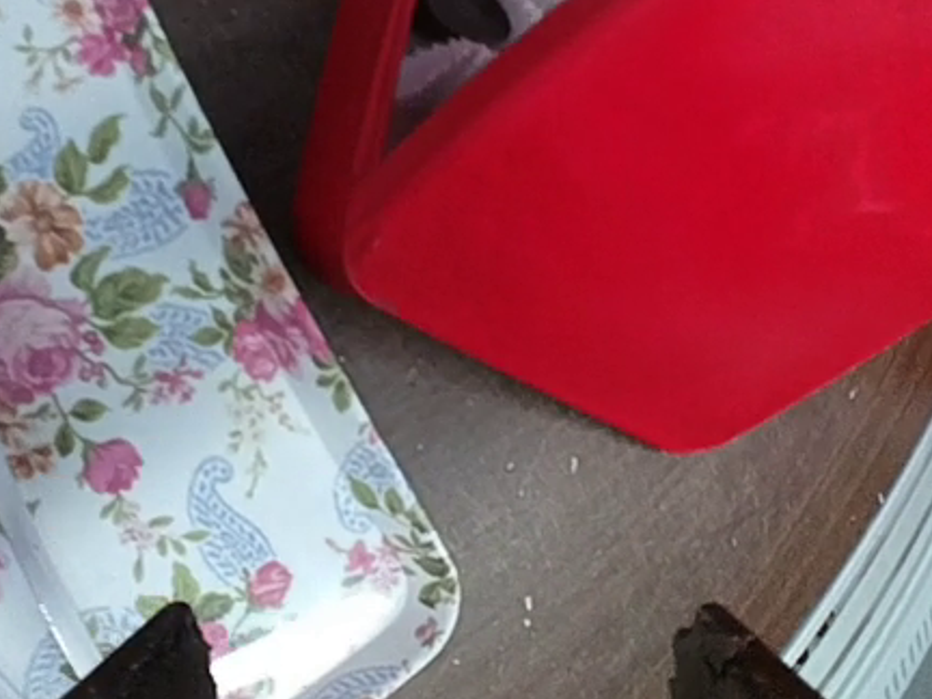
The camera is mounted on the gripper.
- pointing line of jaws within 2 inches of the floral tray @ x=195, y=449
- Nope.
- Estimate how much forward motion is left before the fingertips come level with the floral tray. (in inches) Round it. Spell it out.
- Three inches.
